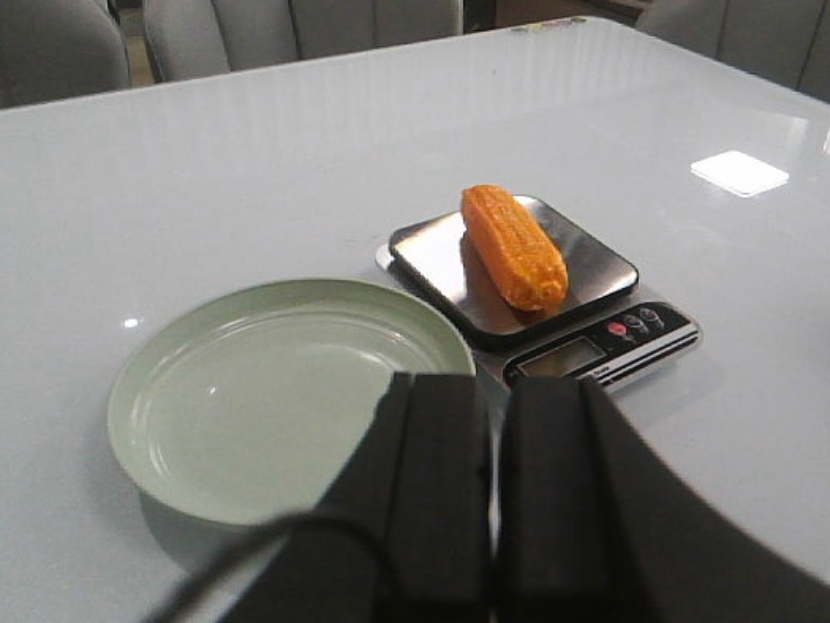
teleop here, will the corn at column 524, row 263 fit between the pads at 2.1 cm open?
no
Tell me how far into the scene the plate at column 239, row 410 sits, measured from the camera. Give it in centimeters. Round it.
44
